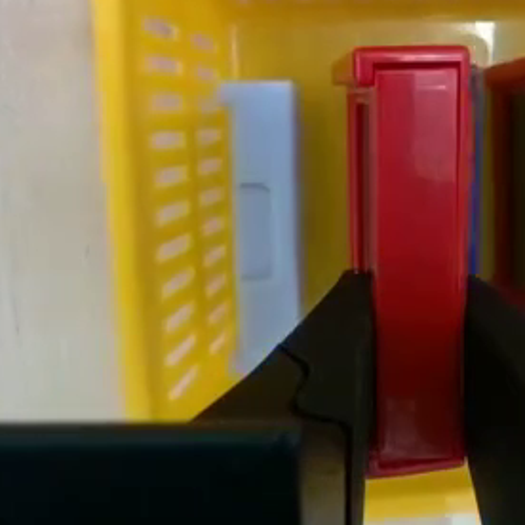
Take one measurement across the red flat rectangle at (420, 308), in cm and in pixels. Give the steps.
True span ≈ 6.2 cm
Edges: (403, 46), (431, 471)
Span in pixels = √((431 - 403)² + (471 - 46)²) = 426 px
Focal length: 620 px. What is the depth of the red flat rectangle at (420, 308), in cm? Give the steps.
Distance = focal length × true span / span in pixels = 620 × 6.2 / 426 = 9.0 cm
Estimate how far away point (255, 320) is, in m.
0.13
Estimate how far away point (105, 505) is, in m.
0.04
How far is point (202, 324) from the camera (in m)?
0.13
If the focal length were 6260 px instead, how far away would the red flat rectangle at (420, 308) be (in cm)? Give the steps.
Distance = focal length × true span / span in pixels = 6260 × 6.2 / 426 = 91.1 cm
